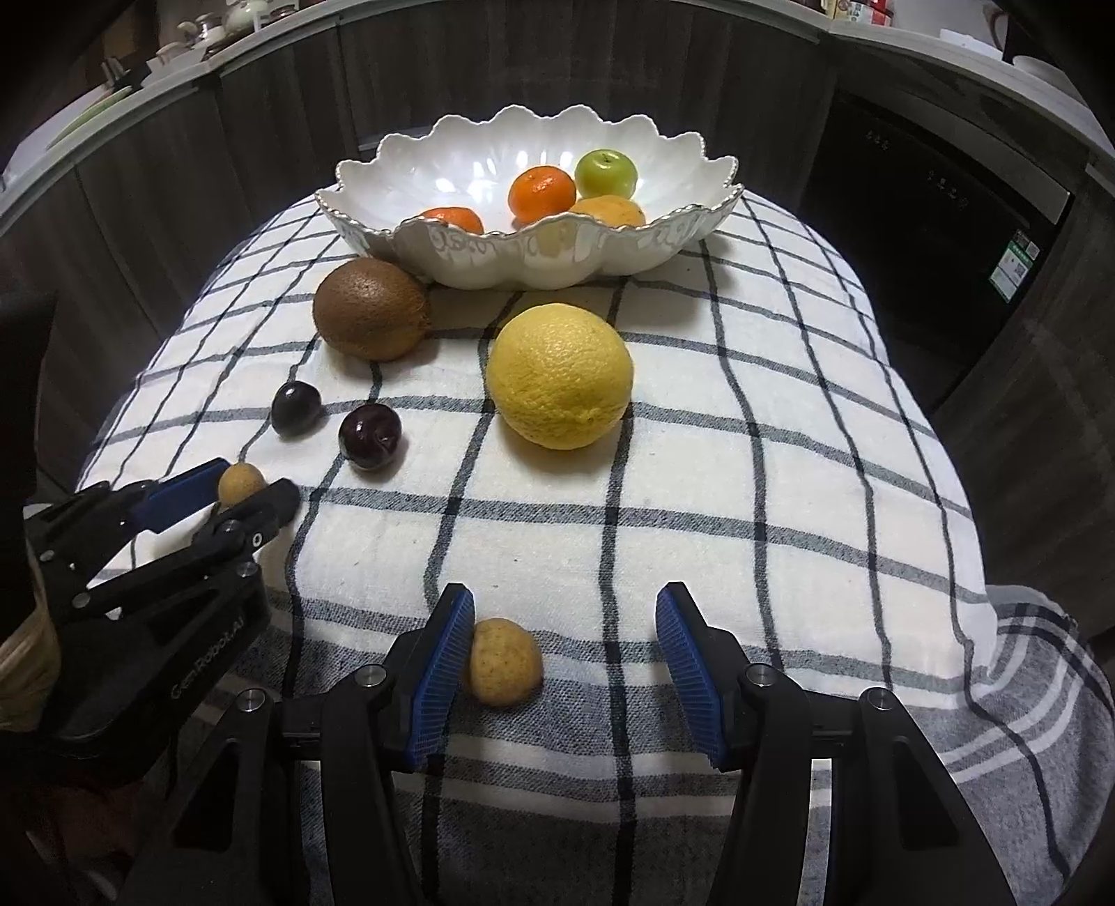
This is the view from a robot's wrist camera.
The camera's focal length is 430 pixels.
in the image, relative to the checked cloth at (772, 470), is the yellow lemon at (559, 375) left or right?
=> left
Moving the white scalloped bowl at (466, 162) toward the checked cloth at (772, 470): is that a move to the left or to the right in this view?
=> right
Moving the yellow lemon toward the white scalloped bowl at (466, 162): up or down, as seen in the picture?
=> up
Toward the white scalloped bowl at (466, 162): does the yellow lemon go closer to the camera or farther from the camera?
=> farther
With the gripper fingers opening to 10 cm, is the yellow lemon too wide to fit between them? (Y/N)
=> N
